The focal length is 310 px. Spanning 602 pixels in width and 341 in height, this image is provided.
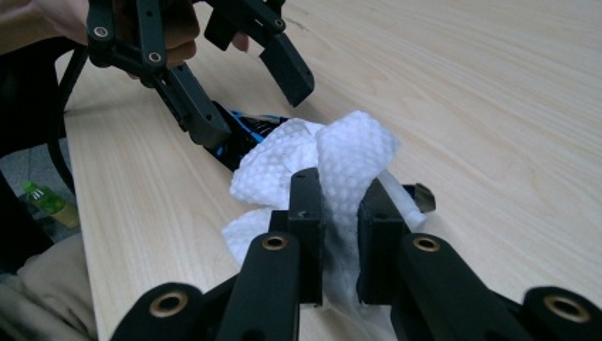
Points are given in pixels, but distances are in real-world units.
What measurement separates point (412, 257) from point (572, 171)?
181mm

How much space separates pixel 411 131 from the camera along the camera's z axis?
22.0 cm

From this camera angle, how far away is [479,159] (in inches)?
7.68

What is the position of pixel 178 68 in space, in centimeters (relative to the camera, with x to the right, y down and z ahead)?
(-6.0, -5.0, 15.1)

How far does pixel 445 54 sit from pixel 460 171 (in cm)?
13.8

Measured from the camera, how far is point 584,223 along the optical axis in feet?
0.521

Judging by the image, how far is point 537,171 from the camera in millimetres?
184

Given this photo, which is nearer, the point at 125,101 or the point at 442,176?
the point at 442,176

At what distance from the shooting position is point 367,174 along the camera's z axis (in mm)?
90

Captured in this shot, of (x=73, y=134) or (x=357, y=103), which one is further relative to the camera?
(x=73, y=134)

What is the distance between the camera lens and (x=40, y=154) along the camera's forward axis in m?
1.185

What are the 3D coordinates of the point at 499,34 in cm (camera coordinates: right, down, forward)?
(18.5, -12.6, 28.5)

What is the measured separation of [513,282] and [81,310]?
1.051ft

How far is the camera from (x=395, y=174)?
0.648ft

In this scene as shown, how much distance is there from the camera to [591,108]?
0.688 feet

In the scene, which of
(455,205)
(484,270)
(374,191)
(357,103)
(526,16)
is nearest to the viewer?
(374,191)

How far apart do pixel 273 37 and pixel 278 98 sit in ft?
0.272
